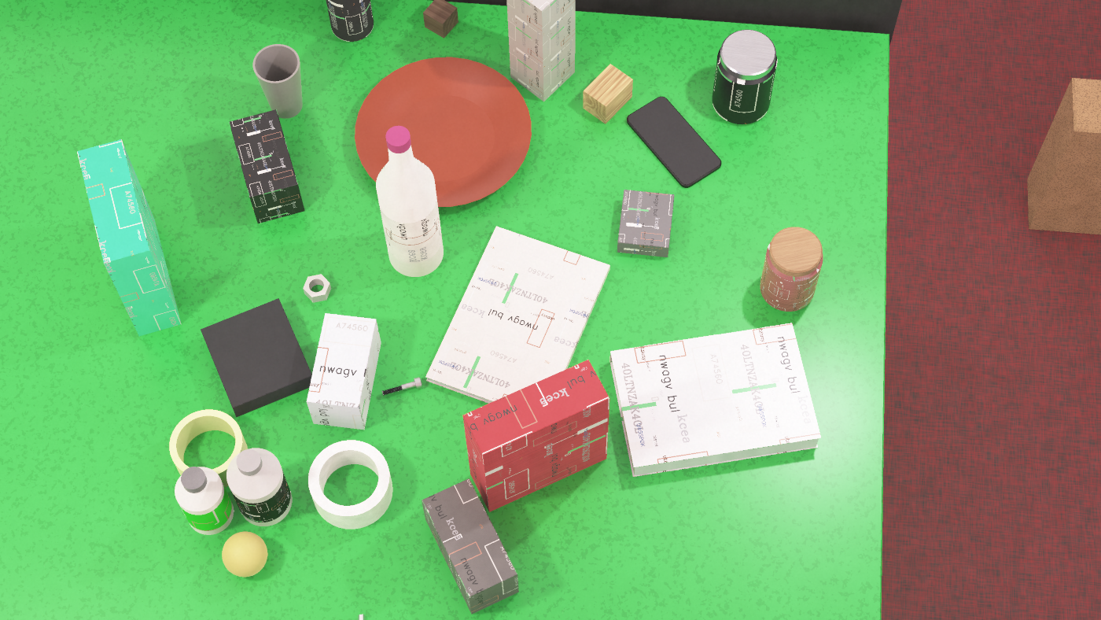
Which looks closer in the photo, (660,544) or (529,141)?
(660,544)

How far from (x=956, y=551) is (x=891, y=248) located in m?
0.615

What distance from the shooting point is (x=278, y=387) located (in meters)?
2.373

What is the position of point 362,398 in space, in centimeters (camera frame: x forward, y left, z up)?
(233.8, 24.3, -11.5)

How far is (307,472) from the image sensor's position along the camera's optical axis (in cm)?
235.3

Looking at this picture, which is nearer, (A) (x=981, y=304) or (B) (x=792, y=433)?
(B) (x=792, y=433)

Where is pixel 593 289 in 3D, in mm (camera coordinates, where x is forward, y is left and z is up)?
(2455, -58, 27)

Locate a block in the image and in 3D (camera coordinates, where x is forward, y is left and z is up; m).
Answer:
(608,94), at (2.559, -0.082, 0.306)

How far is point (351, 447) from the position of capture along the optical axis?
7.600 feet

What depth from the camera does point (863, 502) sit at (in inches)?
91.64

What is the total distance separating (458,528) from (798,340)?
21.24 inches

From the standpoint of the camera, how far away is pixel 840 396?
2.395 metres

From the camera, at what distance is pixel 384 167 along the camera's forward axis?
2.305 meters

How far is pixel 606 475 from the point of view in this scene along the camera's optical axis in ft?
7.701

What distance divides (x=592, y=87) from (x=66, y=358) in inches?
32.17

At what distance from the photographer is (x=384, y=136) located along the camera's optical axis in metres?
2.574

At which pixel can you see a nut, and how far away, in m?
(319,294), 2.451 m

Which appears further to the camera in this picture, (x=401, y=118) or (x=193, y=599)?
(x=401, y=118)

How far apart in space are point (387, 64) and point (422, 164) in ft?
1.226
